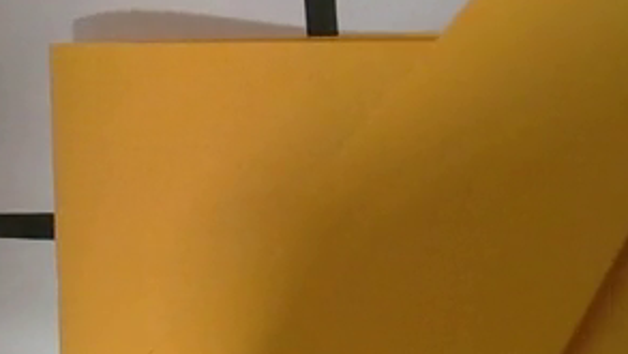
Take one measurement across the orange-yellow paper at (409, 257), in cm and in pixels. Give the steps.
Real size ≈ 3.4 cm
Edges: (256, 166), (561, 348)
Apparent size = √((561 − 256)² + (348 − 166)²) = 355 px
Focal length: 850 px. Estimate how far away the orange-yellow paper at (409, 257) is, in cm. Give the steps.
Depth = focal length × real size / apparent size = 850 × 3.4 / 355 = 8.1 cm
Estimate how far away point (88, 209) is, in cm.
11.1
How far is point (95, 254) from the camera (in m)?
0.11
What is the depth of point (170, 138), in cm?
9.7
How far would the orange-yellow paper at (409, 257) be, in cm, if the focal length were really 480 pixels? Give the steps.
Depth = focal length × real size / apparent size = 480 × 3.4 / 355 = 4.6 cm
